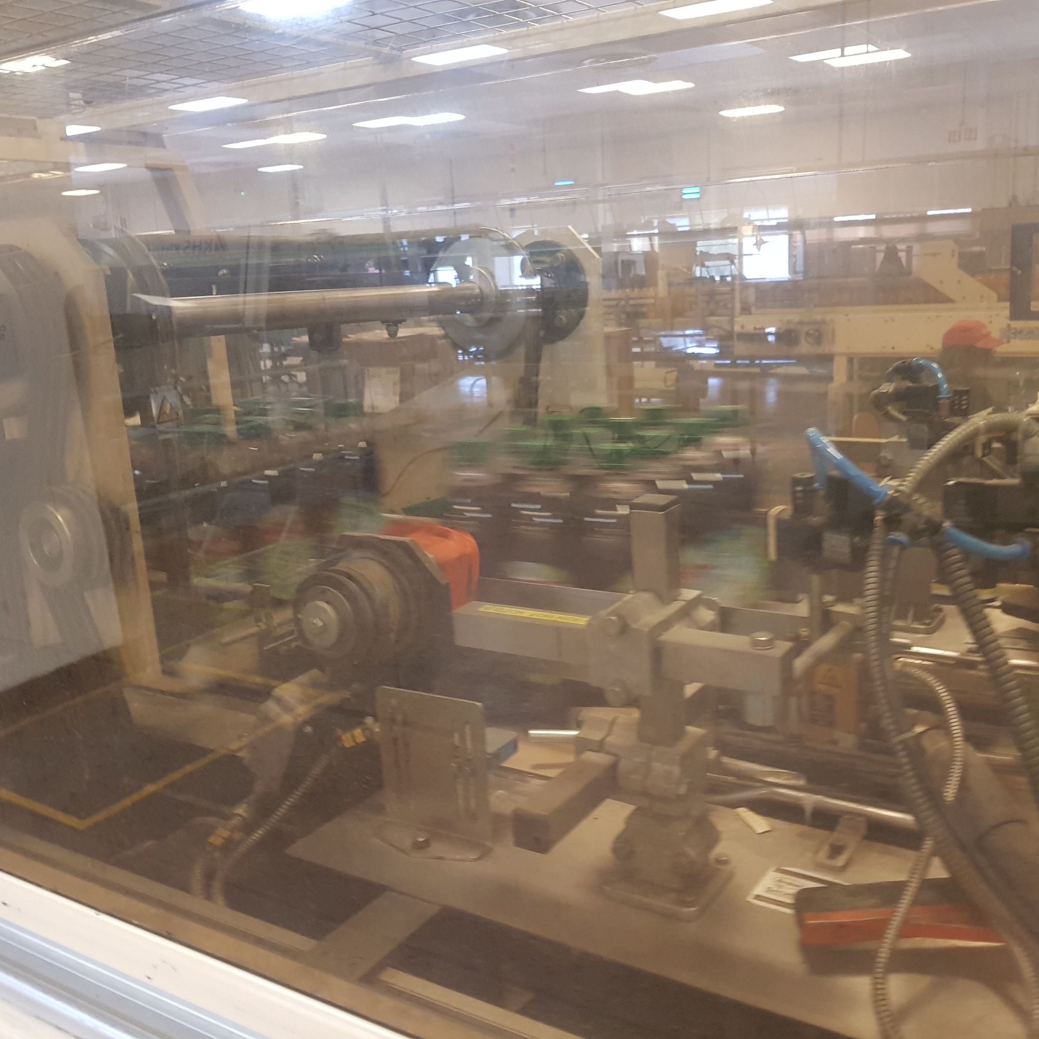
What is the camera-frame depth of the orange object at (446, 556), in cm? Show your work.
Edge pixels: (388, 516), (469, 602)
Real size across the view ≈ 14.3 cm
Apparent size = √((469 − 388)² + (602 − 516)²) = 118 px
Focal length ≈ 1040 px
Depth = focal length × real size / apparent size = 1040 × 14.3 / 118 = 126.0 cm
